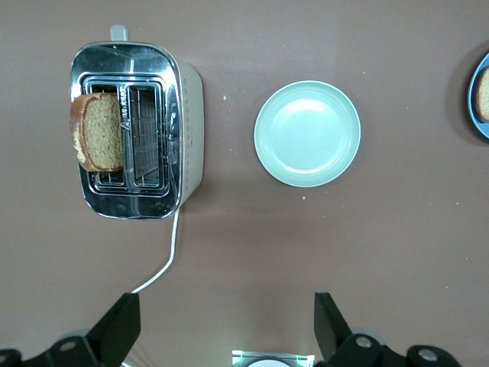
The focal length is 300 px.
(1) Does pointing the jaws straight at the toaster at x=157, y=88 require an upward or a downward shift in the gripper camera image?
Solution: Up
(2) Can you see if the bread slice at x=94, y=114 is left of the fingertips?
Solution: Yes
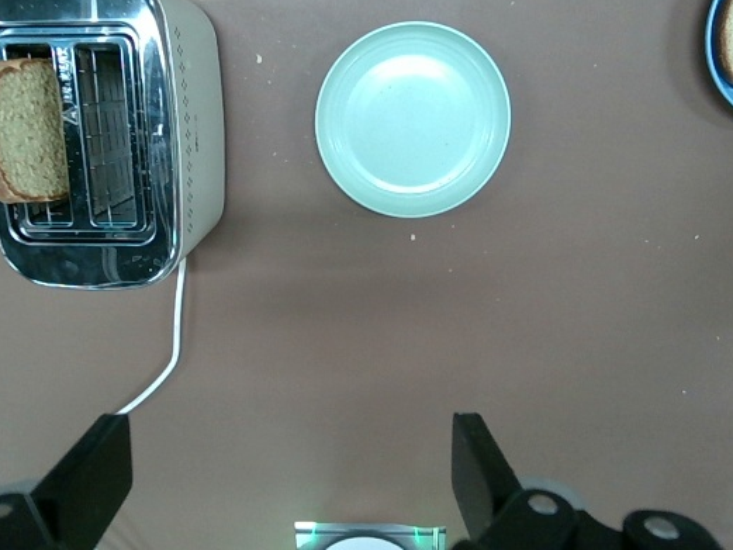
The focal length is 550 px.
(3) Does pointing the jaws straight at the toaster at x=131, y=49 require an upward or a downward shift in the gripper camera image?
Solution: Up
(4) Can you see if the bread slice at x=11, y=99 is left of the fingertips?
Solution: Yes
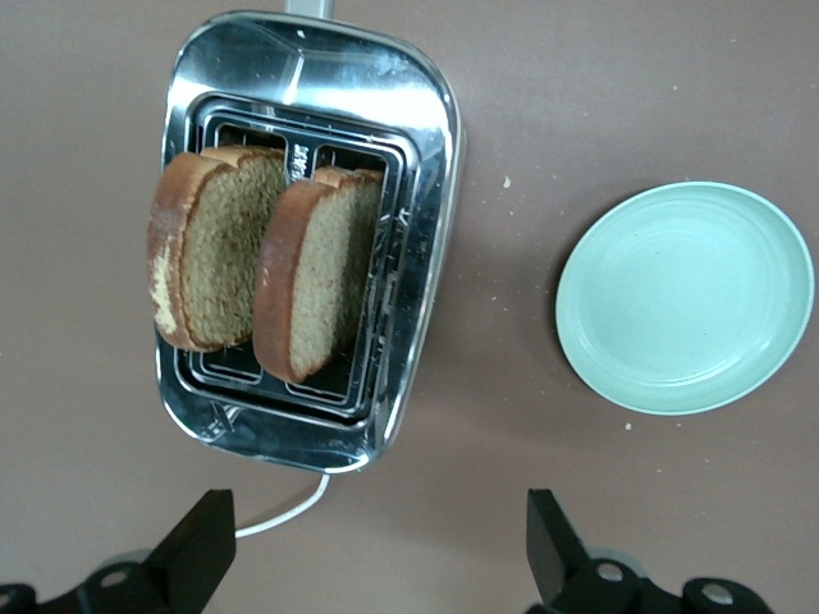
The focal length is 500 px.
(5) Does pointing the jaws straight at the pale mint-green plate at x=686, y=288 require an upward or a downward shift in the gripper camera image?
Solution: Up
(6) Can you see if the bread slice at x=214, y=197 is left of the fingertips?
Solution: Yes
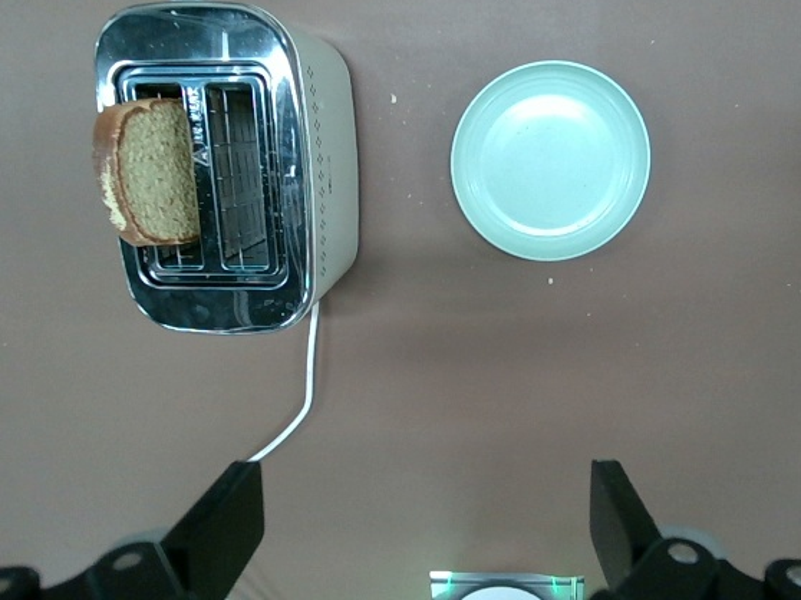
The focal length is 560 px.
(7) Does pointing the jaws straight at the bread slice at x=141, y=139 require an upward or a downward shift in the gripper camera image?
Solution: Up
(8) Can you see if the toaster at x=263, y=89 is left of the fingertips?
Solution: Yes
